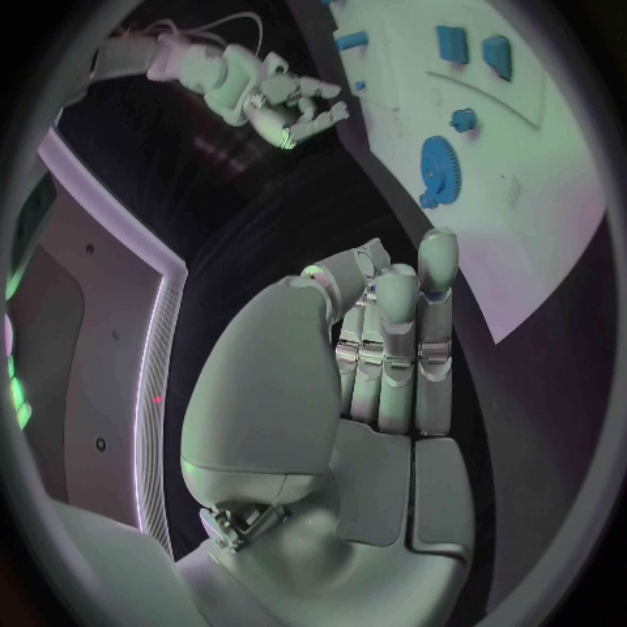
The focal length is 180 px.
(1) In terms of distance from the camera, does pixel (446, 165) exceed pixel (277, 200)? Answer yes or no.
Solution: no
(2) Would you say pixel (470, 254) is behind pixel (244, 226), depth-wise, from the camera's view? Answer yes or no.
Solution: no
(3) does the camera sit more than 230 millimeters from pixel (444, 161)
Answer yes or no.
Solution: no
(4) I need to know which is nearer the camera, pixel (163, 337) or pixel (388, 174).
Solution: pixel (388, 174)
